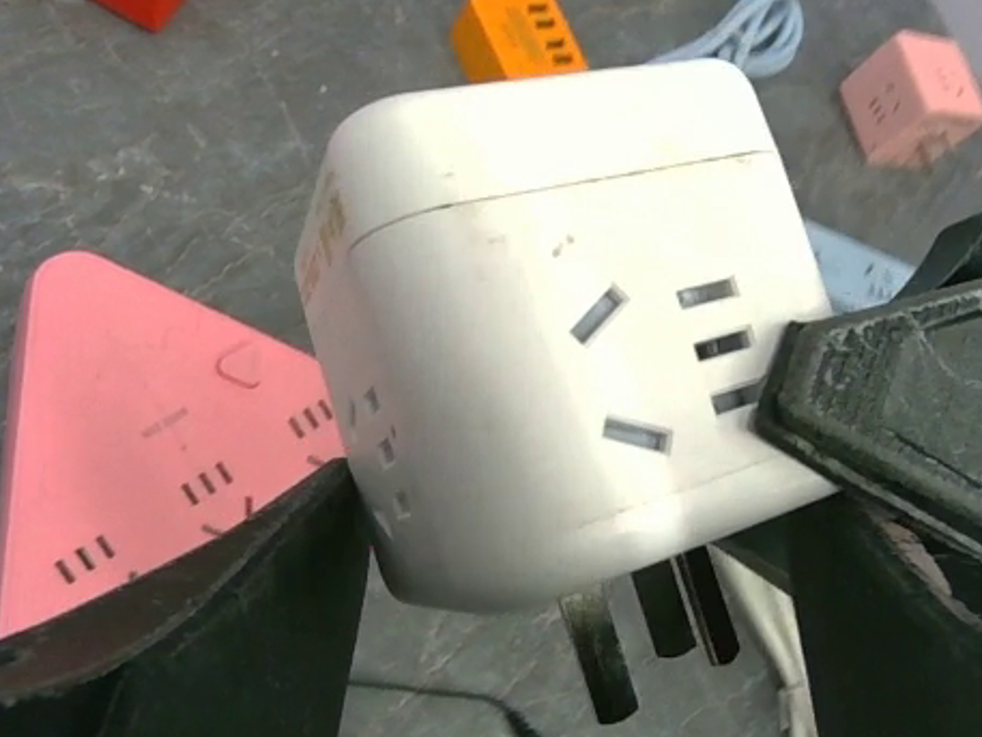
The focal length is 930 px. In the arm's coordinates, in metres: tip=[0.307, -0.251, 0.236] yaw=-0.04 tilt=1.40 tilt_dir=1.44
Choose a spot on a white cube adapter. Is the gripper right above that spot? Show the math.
White cube adapter: at (557, 273)
Spot straight below the gripper: (576, 480)
Error right in the image ≈ -0.026 m
Error up in the image ≈ 0.003 m
Image right, in the arm's axes = (cos(yaw), sin(yaw)) = (cos(-0.04), sin(-0.04)) = (0.999, -0.040)
Image up, in the arm's axes = (-sin(yaw), cos(yaw)) = (0.040, 0.999)
Move = error right × image right + error up × image up = -0.026 × (0.999, -0.040) + 0.003 × (0.040, 0.999) = (-0.026, 0.004) m
New position = tip + move = (0.307, -0.251) + (-0.026, 0.004) = (0.281, -0.247) m
Distance to move = √((-0.026)² + 0.004²) = 0.026 m
Lined up (within 0.02 m)? 0.026 ≥ 0.02, so no
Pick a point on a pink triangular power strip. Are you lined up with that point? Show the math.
Pink triangular power strip: at (172, 415)
Spot straight below the gripper: (576, 480)
Error right in the image ≈ -0.057 m
Error up in the image ≈ 0.076 m
Image right, in the arm's axes = (cos(yaw), sin(yaw)) = (cos(-0.04), sin(-0.04)) = (0.999, -0.040)
Image up, in the arm's axes = (-sin(yaw), cos(yaw)) = (0.040, 0.999)
Move = error right × image right + error up × image up = -0.057 × (0.999, -0.040) + 0.076 × (0.040, 0.999) = (-0.054, 0.078) m
New position = tip + move = (0.307, -0.251) + (-0.054, 0.078) = (0.253, -0.173) m
Distance to move = √((-0.054)² + 0.078²) = 0.095 m
Lined up (within 0.02 m)? 0.095 ≥ 0.02, so no
